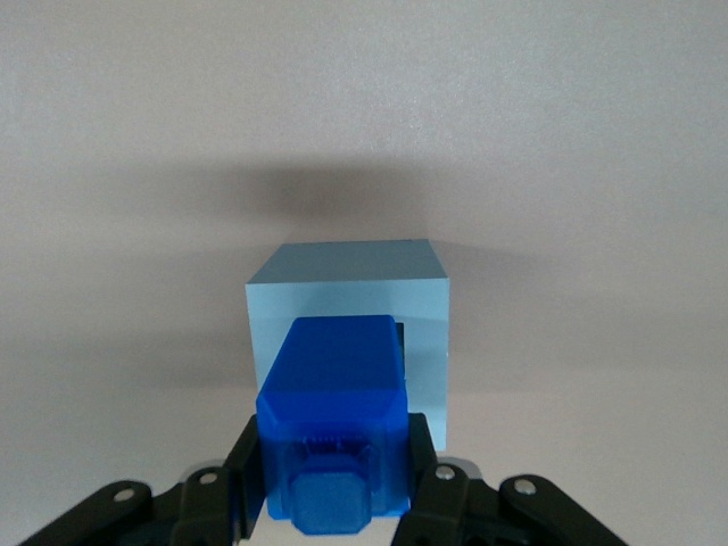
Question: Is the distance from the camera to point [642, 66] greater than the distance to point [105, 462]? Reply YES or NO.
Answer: NO.

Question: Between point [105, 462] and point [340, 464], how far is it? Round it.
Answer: Roughly 28cm.

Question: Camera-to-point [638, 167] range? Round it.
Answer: Roughly 25cm.

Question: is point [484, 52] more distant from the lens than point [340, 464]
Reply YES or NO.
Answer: YES.

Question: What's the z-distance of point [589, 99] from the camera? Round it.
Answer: Roughly 24cm.

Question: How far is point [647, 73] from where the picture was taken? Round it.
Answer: Roughly 24cm.

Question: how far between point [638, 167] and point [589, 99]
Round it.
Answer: Roughly 5cm.

